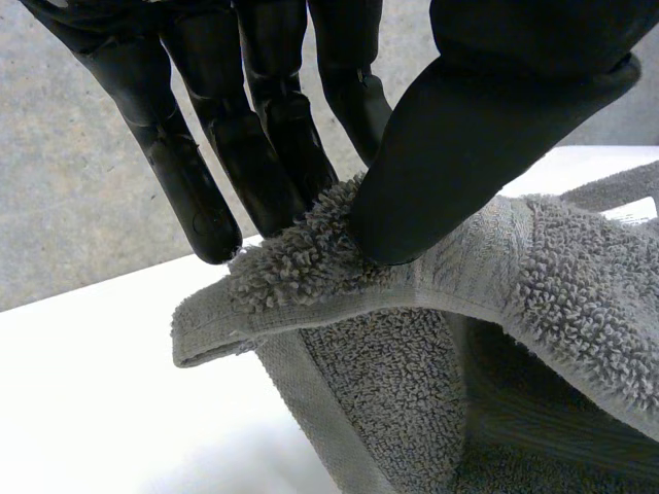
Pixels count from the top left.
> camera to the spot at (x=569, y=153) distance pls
Roughly 32.9 in from the viewpoint.
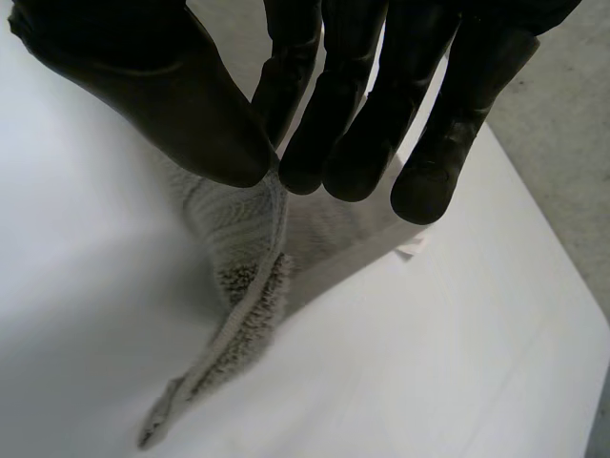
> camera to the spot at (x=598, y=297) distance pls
Roughly 24.6 in from the viewpoint.
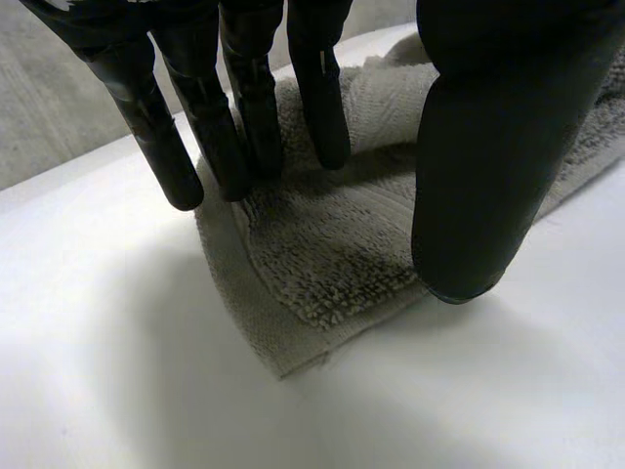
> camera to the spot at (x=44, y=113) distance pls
Roughly 19.1 in from the viewpoint.
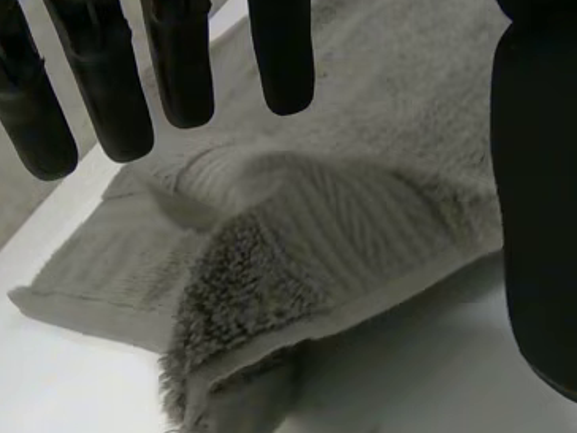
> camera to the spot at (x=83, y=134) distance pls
Roughly 27.4 in from the viewpoint.
